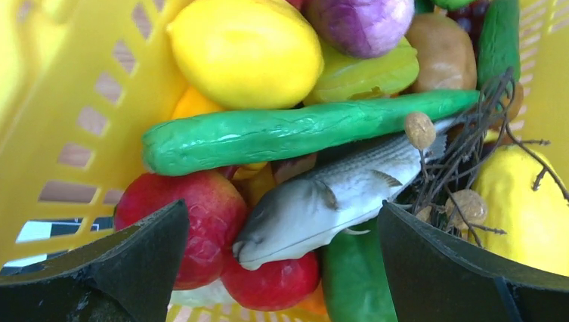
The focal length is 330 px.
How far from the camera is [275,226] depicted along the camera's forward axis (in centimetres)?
16.9

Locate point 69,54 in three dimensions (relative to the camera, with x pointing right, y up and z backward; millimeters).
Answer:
(-72, 35, -109)

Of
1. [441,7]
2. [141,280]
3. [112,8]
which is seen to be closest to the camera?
[141,280]

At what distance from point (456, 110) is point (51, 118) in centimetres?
23.5

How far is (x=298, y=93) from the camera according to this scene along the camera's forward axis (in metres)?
0.19

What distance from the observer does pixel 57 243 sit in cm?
13.8

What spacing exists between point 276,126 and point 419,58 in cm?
15.5

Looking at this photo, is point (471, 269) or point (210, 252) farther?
point (210, 252)

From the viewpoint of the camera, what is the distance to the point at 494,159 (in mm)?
197

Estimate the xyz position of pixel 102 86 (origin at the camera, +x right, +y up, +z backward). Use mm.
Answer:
(-74, 30, -132)

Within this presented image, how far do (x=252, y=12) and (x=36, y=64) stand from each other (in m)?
0.10

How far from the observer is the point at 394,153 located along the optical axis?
202mm

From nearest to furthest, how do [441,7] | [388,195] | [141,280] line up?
[141,280] → [388,195] → [441,7]

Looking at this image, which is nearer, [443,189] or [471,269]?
[471,269]

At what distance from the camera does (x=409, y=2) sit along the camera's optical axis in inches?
6.67

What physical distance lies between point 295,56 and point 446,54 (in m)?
0.16

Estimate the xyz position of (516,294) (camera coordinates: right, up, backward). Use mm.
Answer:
(44, -26, -61)

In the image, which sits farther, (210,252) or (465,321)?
(210,252)

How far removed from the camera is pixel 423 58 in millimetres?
263

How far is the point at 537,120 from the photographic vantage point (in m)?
0.27

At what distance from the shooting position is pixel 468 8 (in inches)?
12.21

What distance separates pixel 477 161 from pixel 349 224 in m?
0.10

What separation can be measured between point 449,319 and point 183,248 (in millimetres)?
105
